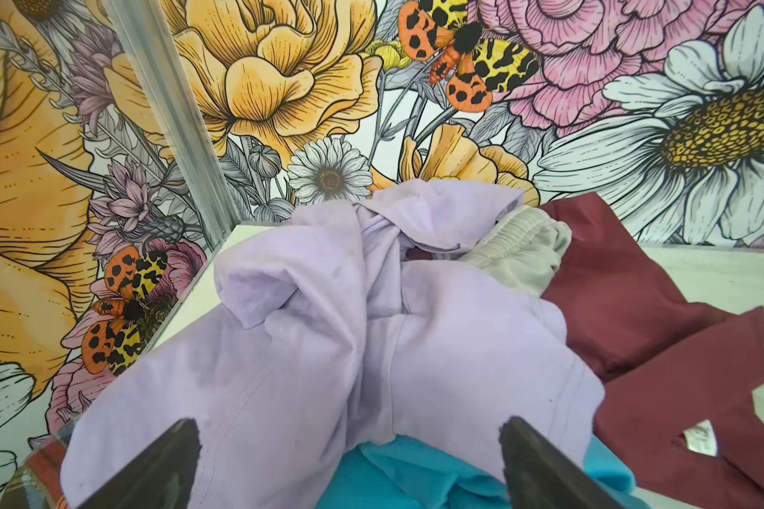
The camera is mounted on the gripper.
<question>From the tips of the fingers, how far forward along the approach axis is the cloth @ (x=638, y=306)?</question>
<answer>The along-axis distance from the fingertips to the cloth works out to 121 millimeters.</answer>
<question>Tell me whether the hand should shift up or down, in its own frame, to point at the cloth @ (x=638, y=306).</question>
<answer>In the end effector's frame, the vertical direction toward the cloth @ (x=638, y=306) is down.</answer>
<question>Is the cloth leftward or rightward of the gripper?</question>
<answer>With the gripper as reference, the cloth sits to the right.</answer>
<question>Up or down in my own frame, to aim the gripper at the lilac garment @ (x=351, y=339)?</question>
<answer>To aim directly at the lilac garment @ (x=351, y=339), the end effector must shift, in its own frame, down.</answer>
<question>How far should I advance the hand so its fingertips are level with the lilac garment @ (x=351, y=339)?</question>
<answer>The forward offset of the lilac garment from the gripper's fingertips along the tool axis is 73 millimeters.</answer>
